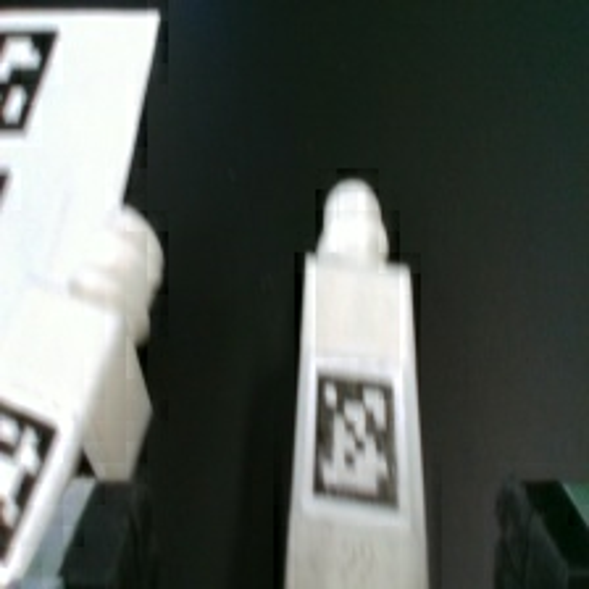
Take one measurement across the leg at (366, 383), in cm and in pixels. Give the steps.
True size ≈ 2.9 cm
Endpoints: (298, 383), (416, 383)
Apparent size = 416 - 298 = 118 px
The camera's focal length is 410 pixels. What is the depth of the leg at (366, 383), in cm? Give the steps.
Depth = focal length * true size / apparent size = 410 * 2.9 / 118 = 10.1 cm
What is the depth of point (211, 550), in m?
0.12
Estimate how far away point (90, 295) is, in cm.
11.7
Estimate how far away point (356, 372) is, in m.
0.10
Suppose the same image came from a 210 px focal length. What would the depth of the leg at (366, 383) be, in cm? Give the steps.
Depth = focal length * true size / apparent size = 210 * 2.9 / 118 = 5.2 cm
